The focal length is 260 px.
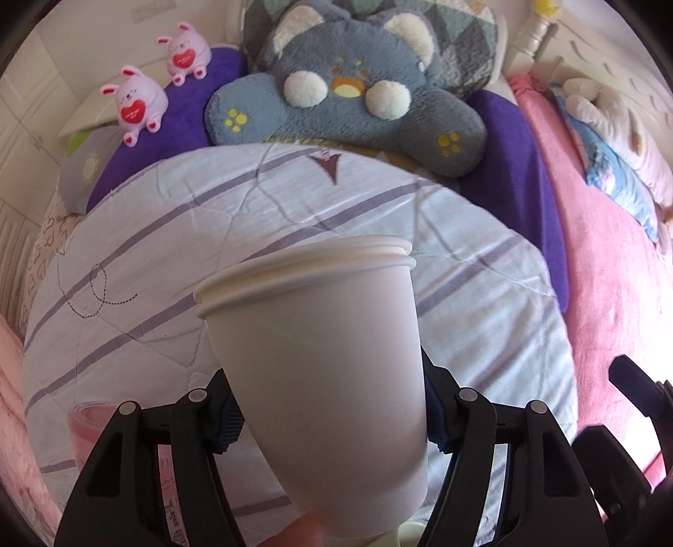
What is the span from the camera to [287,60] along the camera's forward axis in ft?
1.407

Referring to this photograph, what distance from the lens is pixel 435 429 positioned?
2.66 inches

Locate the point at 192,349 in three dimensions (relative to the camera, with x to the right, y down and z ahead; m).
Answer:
(-0.079, 0.041, 0.128)

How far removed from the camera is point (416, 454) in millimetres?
64

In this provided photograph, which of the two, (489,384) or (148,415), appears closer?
(148,415)

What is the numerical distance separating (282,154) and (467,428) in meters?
0.187

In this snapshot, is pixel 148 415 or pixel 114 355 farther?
pixel 114 355

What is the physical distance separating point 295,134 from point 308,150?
467 millimetres

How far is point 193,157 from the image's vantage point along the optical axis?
0.166 metres

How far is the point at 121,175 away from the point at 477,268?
55.8cm

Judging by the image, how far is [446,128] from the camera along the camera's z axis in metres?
0.436

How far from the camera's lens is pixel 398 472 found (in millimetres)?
60

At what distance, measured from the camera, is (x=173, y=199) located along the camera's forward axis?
0.504ft

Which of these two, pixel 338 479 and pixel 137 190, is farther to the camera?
pixel 137 190

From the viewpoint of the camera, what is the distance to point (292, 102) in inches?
18.85

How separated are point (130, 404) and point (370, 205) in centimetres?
16.0

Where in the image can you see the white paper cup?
(320, 370)

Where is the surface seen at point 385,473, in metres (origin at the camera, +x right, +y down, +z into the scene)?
(0.016, 0.057, 0.058)
